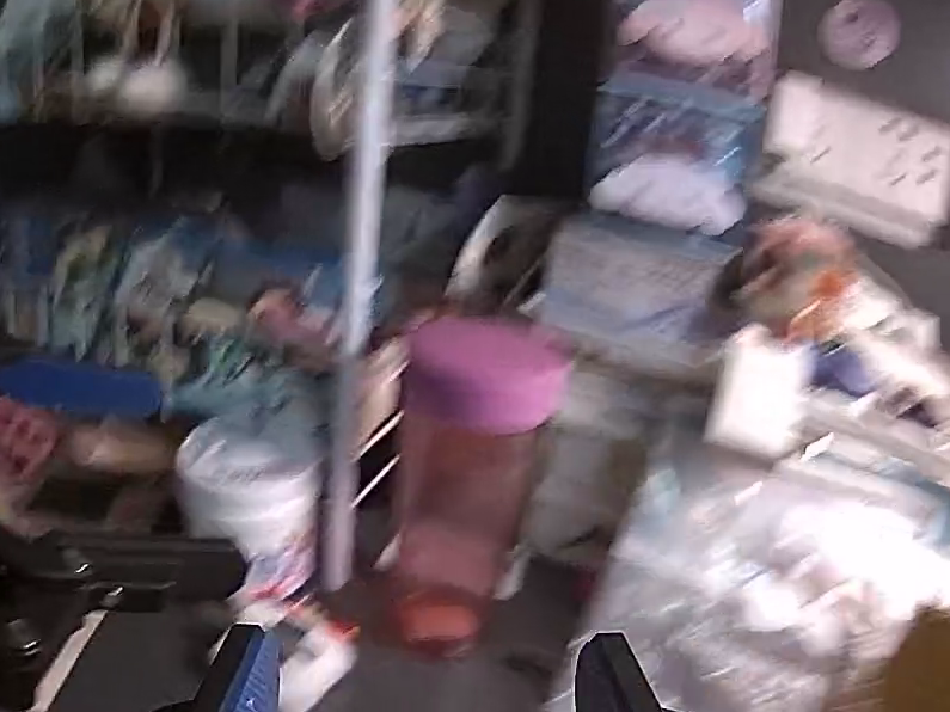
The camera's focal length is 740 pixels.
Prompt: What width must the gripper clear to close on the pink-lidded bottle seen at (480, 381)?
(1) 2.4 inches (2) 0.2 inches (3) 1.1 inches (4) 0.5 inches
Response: (1) 2.4 inches

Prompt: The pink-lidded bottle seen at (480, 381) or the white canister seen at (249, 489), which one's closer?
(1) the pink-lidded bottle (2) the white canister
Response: (1) the pink-lidded bottle

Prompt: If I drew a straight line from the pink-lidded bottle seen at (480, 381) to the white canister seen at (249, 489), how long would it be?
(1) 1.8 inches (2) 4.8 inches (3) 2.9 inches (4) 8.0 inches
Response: (2) 4.8 inches

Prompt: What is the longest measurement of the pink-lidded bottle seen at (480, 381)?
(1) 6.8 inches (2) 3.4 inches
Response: (1) 6.8 inches

